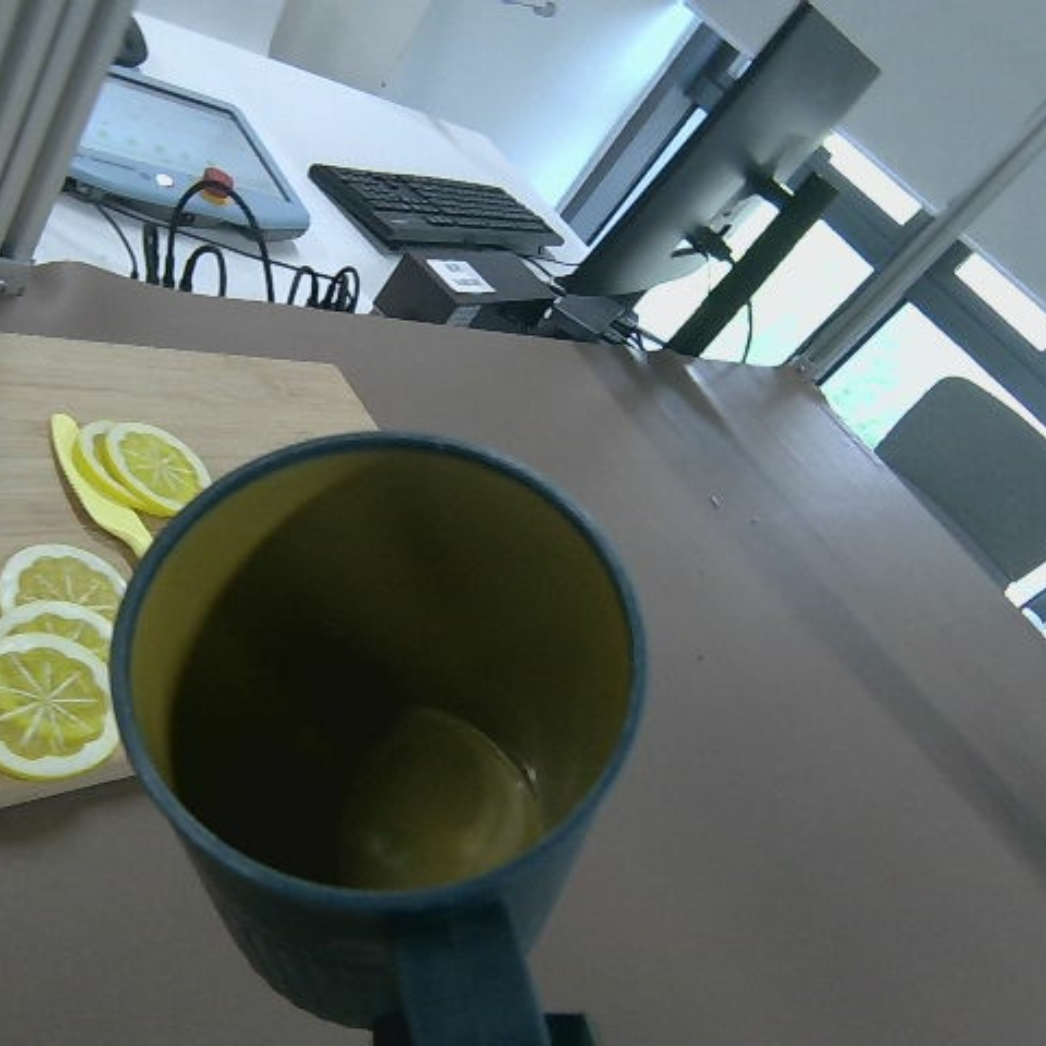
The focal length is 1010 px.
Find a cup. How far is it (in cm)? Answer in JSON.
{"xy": [380, 637], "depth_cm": 20.6}
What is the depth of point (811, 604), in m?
0.89
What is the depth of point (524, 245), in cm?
141.2
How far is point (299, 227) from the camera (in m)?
1.01
